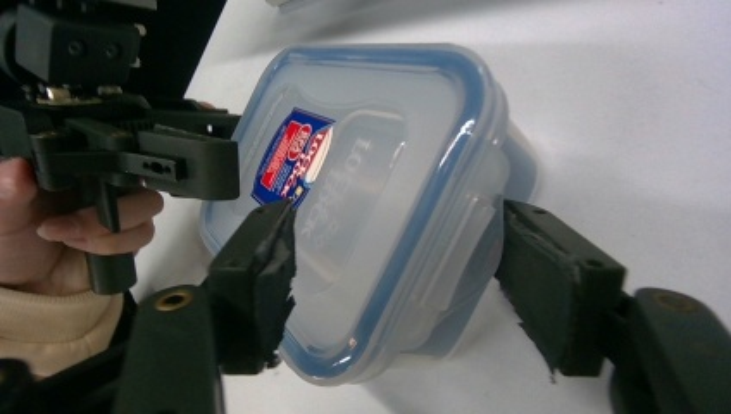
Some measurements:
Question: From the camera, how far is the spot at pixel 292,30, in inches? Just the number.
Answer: 11.2

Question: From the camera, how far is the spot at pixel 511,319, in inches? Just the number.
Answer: 4.5

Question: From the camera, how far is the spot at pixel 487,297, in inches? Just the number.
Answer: 4.8

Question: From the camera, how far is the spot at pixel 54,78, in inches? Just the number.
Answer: 6.8

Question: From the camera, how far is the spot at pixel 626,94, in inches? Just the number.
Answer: 4.3

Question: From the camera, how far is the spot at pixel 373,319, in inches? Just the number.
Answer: 3.4

